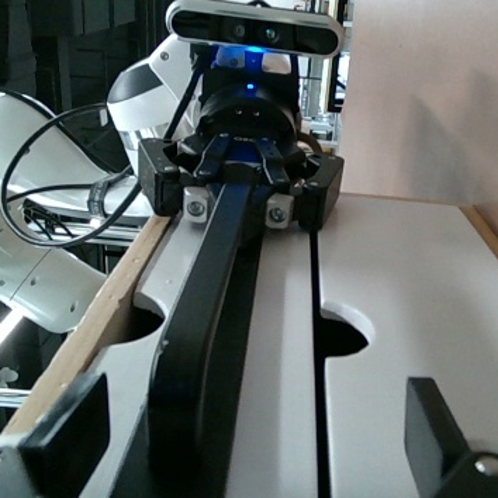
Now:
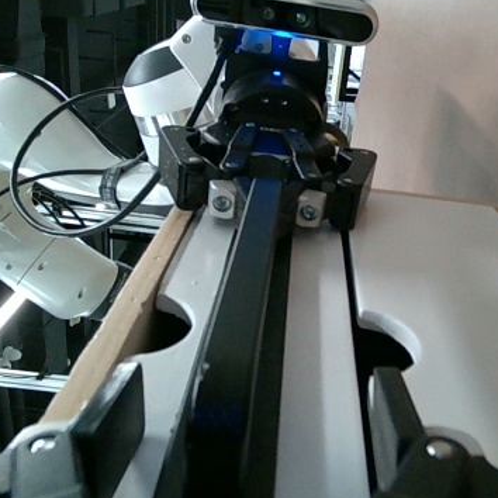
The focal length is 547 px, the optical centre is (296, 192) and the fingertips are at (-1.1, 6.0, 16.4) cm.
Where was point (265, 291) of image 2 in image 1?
[225, 281]
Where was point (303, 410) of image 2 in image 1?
[261, 389]
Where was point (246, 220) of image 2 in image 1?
[213, 221]
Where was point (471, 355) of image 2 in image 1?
[422, 338]
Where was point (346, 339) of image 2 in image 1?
[307, 327]
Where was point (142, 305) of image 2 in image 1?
[119, 302]
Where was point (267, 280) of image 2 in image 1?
[229, 272]
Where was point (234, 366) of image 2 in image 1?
[190, 342]
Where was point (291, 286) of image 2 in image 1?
[259, 281]
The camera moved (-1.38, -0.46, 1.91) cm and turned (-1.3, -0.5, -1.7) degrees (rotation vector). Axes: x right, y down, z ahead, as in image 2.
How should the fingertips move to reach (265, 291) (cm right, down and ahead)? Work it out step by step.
In image 1: (225, 281)
Lens distortion: small
Corrected for the turn = (225, 281) rotated by (1.3, 0.5, 1.7) degrees = (228, 266)
Shift in x = 228 - 265 = -37 px
Pixels from centre = 228 - 296 = -68 px
Depth = (focal length * move right - pixels from centre * move ahead) / shift = (547 * (-1.38) - (-68) * 1.91) / (-37) = (-754.86 - (-129.88)) / (-37) = -624.98 / (-37) = 16.9 cm
Right of the camera = (x - centre x) * depth / focal length = (265 - 296) * 16.9 / 547 = -1.0 cm
Down from the camera = (y - centre y) * depth / focal length = (291 - 192) * 16.9 / 547 = 3.1 cm
Offset = (right, down, depth) - fingertips = (-1.0, 3.1, 16.9) - (-1.1, 6.0, 16.4) = (0.1, -2.9, 0.5) cm
Is that point where the fingertips would close? no
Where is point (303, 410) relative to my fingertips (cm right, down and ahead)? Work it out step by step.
In image 1: (261, 389)
Lens distortion: small
Corrected for the turn = (261, 389) rotated by (1.3, 0.5, 1.7) degrees = (260, 374)
Shift in x = 260 - 303 = -43 px
Pixels from centre = 260 - 296 = -36 px
Depth = (focal length * move right - pixels from centre * move ahead) / shift = (547 * (-1.38) - (-36) * 1.91) / (-43) = (-754.86 - (-68.76)) / (-43) = -686.1 / (-43) = 16.0 cm
Right of the camera = (x - centre x) * depth / focal length = (303 - 296) * 16.0 / 547 = 0.2 cm
Down from the camera = (y - centre y) * depth / focal length = (410 - 192) * 16.0 / 547 = 6.4 cm
Offset = (right, down, depth) - fingertips = (0.2, 6.4, 16.0) - (-1.1, 6.0, 16.4) = (1.3, 0.4, -0.4) cm
Is that point where the fingertips would close? yes
